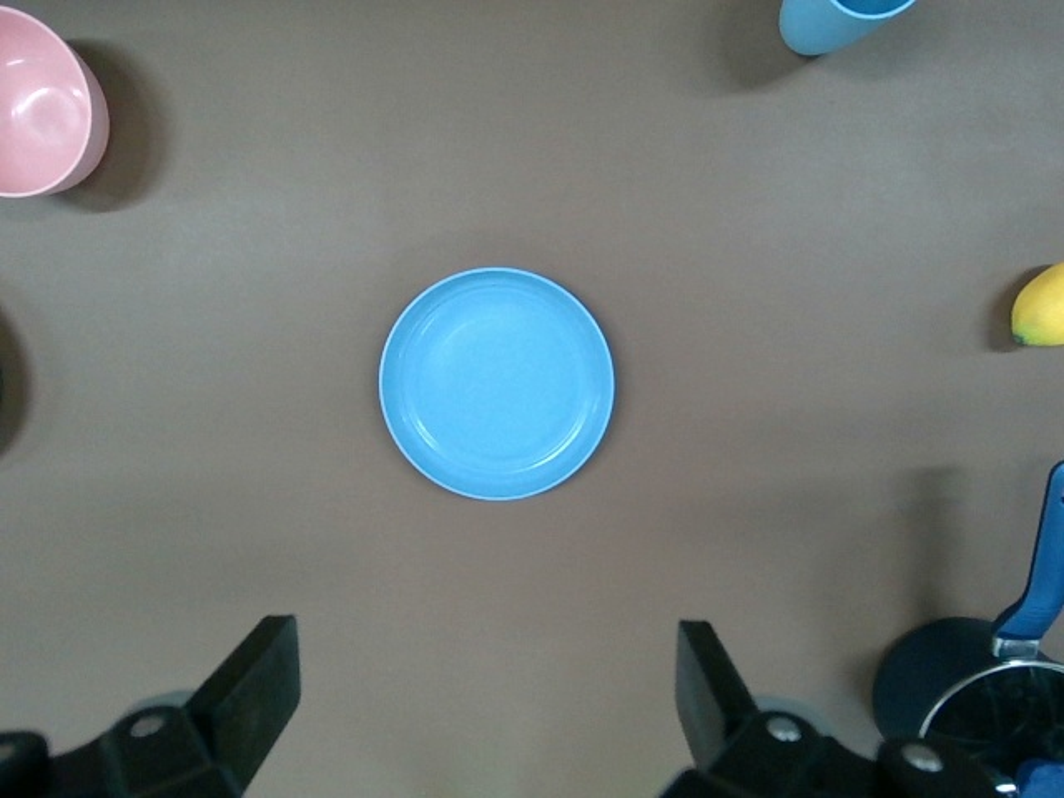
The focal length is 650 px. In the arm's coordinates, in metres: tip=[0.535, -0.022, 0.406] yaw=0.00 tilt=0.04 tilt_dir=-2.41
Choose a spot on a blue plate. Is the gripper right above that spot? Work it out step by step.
Blue plate: at (496, 366)
Where the gripper would land: (532, 404)
Error right in the image ≈ -0.031 m
Error up in the image ≈ 0.034 m
Image right, in the arm's axes = (cos(yaw), sin(yaw)) = (cos(0.00), sin(0.00)) = (1.000, 0.000)
Image up, in the arm's axes = (-sin(yaw), cos(yaw)) = (0.000, 1.000)
Move = error right × image right + error up × image up = -0.031 × (1.000, 0.000) + 0.034 × (0.000, 1.000) = (-0.031, 0.034) m
New position = tip + move = (0.535, -0.022) + (-0.031, 0.034) = (0.504, 0.012) m
Length of the move = √((-0.031)² + 0.034²) = 0.046 m
Lined up (within 0.02 m)? 0.046 ≥ 0.02, so no
